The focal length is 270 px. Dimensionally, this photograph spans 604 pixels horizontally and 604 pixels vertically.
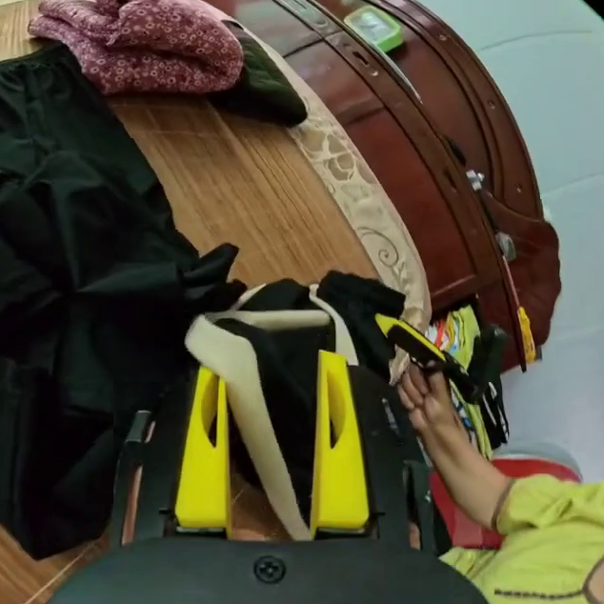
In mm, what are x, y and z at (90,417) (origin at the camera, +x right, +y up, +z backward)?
(-150, -76, -140)

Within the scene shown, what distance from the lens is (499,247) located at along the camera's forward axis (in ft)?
2.544

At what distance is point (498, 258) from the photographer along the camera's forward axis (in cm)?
75.9

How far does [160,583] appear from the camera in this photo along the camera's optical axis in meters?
0.028

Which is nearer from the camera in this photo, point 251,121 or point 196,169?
point 196,169

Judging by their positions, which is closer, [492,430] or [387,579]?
[387,579]

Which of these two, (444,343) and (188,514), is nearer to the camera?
(188,514)

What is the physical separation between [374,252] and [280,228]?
348 millimetres

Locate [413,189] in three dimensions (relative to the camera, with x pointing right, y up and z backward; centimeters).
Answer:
(34.6, 35.8, -78.0)

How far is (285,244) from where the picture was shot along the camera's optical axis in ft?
1.431

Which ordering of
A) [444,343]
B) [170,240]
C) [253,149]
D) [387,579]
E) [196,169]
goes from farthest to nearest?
[444,343]
[253,149]
[196,169]
[170,240]
[387,579]

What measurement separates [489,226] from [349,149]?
19.36 inches

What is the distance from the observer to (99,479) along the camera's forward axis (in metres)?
0.120

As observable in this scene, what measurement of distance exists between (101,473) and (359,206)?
2.491 ft

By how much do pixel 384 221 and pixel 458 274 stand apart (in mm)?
301

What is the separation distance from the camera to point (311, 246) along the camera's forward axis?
0.497m

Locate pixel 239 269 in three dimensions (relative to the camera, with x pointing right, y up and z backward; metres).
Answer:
(-0.077, 0.043, -0.335)

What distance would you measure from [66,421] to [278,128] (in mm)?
728

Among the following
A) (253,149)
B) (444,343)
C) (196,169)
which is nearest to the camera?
(196,169)

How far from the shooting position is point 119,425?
0.492ft

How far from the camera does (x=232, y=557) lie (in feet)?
0.119

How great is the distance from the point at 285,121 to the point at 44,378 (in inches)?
28.91

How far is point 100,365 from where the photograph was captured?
0.527 ft
